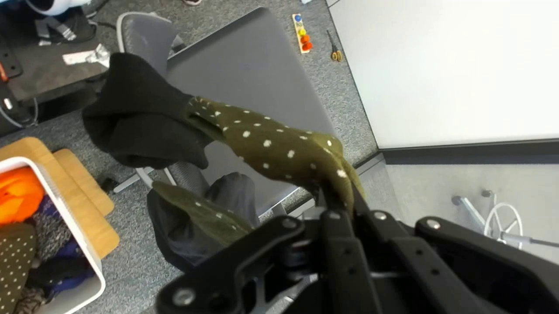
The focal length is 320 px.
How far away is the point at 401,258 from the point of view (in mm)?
96

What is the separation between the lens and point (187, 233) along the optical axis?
0.365 m

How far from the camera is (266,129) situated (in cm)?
16.6

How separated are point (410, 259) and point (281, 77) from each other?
849 mm

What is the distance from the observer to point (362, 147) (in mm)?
2039

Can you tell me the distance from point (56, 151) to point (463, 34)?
5.654 feet

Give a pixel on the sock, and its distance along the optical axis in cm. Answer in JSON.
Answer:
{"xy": [280, 148], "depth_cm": 16.0}

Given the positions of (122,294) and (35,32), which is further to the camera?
(122,294)

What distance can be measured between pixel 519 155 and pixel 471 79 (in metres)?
0.396

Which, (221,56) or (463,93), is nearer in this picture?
(221,56)

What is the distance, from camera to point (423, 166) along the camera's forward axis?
2.153 m

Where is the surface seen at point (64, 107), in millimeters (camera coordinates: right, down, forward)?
(-824, -196, 1223)

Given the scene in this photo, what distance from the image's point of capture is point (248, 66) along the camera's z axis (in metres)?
0.850

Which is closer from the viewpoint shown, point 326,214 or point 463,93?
point 326,214

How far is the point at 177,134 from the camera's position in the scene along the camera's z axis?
0.359m

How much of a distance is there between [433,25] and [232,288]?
165.1 cm

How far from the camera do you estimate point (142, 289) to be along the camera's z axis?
4.554ft

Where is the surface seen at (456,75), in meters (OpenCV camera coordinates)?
(0.800, -0.380, 1.464)
